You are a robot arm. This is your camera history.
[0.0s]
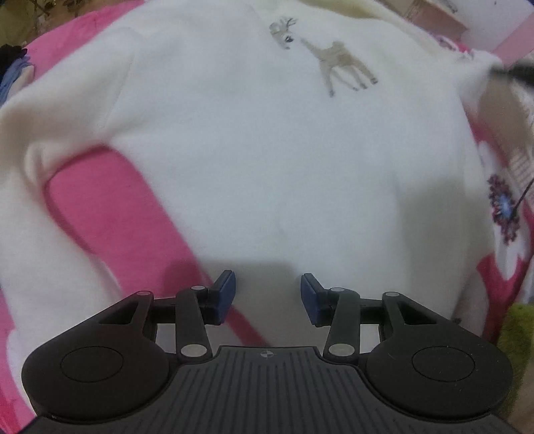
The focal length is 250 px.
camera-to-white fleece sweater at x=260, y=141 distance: 7.1 inches.
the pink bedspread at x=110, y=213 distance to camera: 6.3 inches.
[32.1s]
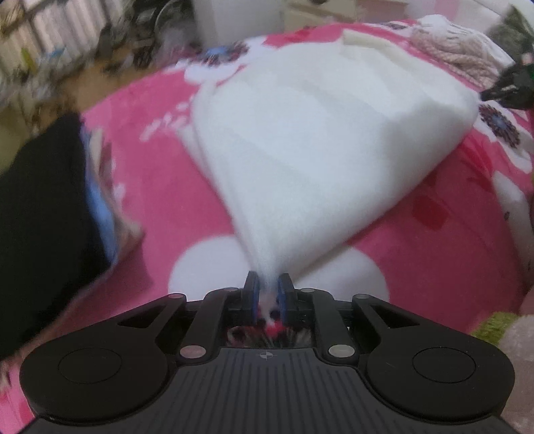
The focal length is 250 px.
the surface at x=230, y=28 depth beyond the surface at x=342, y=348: 40.2 inches.
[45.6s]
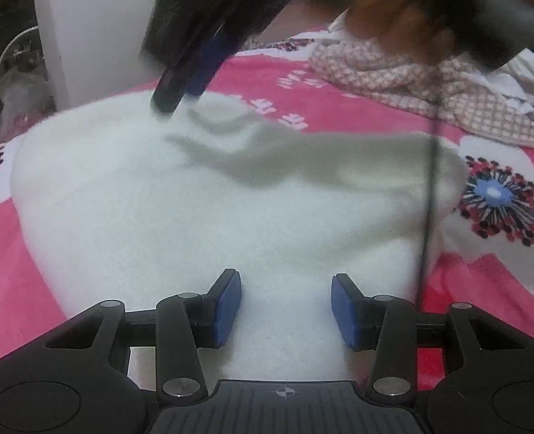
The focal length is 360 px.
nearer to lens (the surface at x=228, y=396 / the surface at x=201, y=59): The surface at x=228, y=396.
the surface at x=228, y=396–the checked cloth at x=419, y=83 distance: 18.2 inches.
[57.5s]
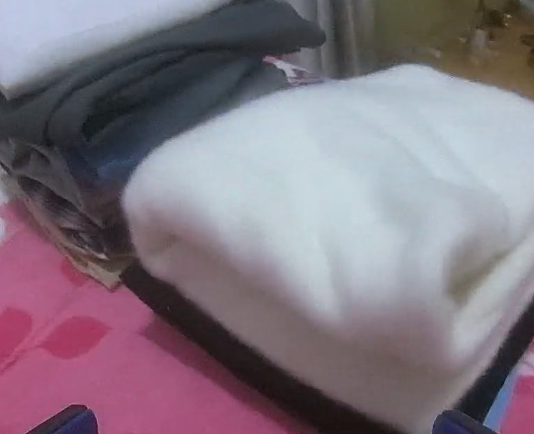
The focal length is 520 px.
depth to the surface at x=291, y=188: 9.6 inches.
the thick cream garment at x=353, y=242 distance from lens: 8.1 inches.
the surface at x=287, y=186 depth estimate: 9.6 inches.
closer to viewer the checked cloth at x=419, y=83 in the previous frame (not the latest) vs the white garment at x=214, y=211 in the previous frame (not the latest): The white garment.
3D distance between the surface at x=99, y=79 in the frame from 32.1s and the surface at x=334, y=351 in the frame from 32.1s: 108.3 inches.
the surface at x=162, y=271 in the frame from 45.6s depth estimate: 6.3 inches.
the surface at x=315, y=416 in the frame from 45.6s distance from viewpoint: 2.2 inches.
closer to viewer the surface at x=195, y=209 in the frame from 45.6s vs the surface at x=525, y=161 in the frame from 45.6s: The surface at x=195, y=209 in the frame from 45.6s.
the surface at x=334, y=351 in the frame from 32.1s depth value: 2.4 inches.
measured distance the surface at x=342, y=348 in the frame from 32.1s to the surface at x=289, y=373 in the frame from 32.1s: 0.7 inches.
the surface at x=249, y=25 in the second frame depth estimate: 43.4 inches.
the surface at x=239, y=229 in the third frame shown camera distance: 7.0 inches.
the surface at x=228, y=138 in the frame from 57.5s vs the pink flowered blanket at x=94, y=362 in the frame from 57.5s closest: The surface at x=228, y=138 in the frame from 57.5s.
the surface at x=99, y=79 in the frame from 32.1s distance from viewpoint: 70.3 inches.
